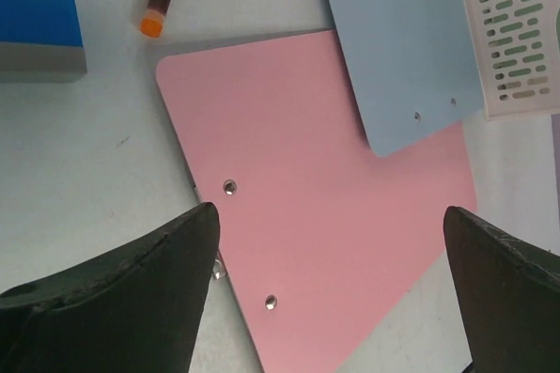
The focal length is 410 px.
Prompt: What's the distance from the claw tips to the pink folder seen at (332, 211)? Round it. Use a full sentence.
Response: The Euclidean distance from the gripper fingertips to the pink folder seen at (332, 211) is 5 inches.

